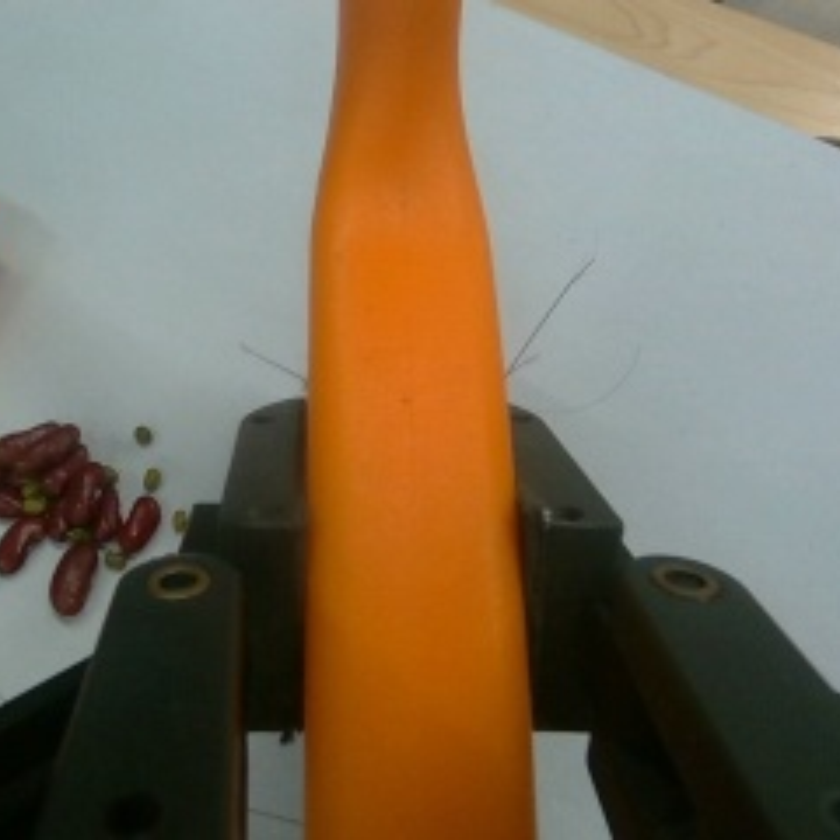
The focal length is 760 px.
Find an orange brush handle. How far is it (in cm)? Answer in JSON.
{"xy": [418, 680], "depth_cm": 7.4}
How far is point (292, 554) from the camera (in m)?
0.078
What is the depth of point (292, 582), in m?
0.078
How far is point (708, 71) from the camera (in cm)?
32.0
